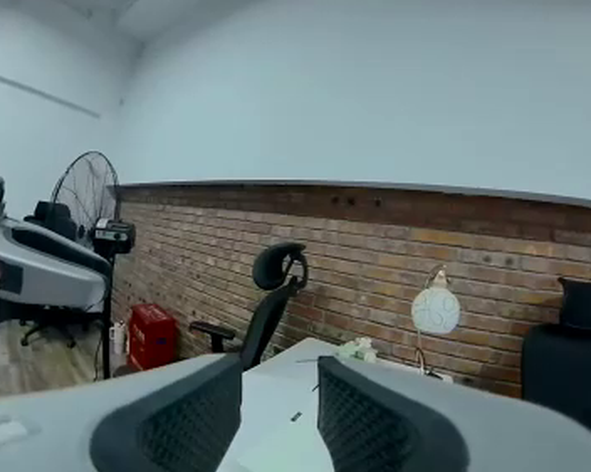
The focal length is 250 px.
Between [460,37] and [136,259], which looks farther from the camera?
[136,259]

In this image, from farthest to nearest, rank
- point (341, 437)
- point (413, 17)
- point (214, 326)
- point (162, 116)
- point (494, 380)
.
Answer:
1. point (162, 116)
2. point (214, 326)
3. point (413, 17)
4. point (494, 380)
5. point (341, 437)

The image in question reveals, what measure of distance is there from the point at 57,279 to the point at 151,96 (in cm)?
245.5

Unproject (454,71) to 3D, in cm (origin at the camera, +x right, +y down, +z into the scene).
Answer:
(61.5, -62.4, 78.5)

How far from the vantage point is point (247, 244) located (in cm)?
135.1

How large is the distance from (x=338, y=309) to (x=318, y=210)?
1.489ft

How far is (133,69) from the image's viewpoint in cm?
224.7

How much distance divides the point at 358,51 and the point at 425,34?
11.97 inches

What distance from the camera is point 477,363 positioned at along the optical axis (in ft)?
2.564

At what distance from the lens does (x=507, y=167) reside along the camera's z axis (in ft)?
2.273

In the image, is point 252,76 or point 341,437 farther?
point 252,76

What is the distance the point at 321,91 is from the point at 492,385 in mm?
1399

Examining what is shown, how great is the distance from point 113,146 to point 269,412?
9.344 ft

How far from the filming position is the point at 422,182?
2.734 ft

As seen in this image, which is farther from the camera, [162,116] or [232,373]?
[162,116]

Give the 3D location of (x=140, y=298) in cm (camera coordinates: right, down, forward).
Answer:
(-128.0, 52.2, 186.3)

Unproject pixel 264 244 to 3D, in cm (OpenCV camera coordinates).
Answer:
(-16.0, 4.3, 129.5)

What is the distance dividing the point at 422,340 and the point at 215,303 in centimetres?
109.3

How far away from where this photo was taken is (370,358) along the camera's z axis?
800 millimetres

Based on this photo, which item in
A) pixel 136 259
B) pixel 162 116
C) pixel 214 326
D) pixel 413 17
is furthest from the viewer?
pixel 136 259

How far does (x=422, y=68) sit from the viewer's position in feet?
2.777

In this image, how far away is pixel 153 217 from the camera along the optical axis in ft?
6.086

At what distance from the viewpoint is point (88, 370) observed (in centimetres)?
138.1
